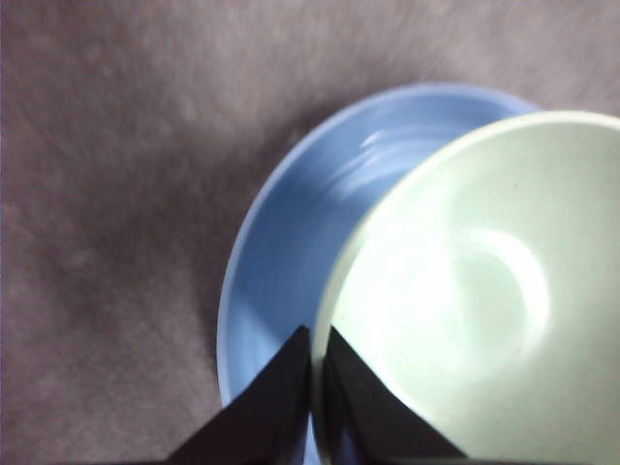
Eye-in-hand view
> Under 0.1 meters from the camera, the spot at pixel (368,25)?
nope
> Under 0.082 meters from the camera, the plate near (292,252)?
nope
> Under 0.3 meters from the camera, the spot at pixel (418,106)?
yep
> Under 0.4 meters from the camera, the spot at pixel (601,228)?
yep
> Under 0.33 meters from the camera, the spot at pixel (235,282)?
yep
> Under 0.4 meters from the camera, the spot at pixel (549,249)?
yep
